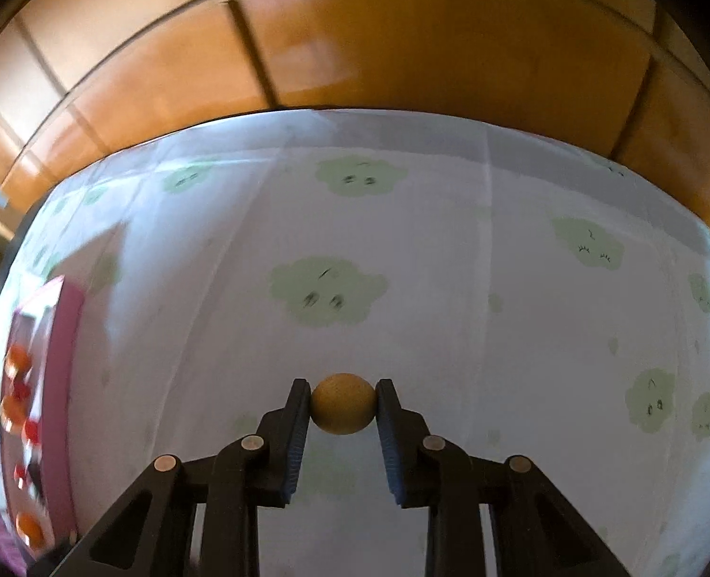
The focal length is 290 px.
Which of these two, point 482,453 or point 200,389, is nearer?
point 482,453

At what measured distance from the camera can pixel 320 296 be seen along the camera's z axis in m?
0.160

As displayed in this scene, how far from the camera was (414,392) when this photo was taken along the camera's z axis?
133mm

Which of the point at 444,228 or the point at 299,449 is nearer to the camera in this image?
the point at 299,449

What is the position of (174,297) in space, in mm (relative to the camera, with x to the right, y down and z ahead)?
(-122, 4, 170)

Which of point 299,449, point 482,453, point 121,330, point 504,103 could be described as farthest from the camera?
point 504,103

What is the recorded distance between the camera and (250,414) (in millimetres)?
135

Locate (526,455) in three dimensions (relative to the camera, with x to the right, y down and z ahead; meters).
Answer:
(0.088, 0.082, 0.111)

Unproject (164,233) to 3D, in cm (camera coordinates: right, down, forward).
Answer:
(-15.4, -4.8, 19.8)

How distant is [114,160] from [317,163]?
368mm

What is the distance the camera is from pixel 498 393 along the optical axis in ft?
0.417

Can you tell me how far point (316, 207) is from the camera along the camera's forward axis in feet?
0.617

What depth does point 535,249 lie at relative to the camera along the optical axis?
0.521 feet

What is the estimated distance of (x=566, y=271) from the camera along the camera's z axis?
0.150 metres

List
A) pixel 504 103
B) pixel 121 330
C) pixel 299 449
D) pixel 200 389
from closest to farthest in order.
pixel 299 449 → pixel 200 389 → pixel 121 330 → pixel 504 103

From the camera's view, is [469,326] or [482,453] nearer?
[482,453]

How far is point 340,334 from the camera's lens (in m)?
0.150

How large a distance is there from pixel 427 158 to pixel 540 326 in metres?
0.141

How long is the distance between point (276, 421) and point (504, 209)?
0.182m

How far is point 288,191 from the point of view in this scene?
0.649 ft

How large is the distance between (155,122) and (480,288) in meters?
0.447

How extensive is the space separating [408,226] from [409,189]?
3.2cm

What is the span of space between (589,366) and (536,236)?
88mm
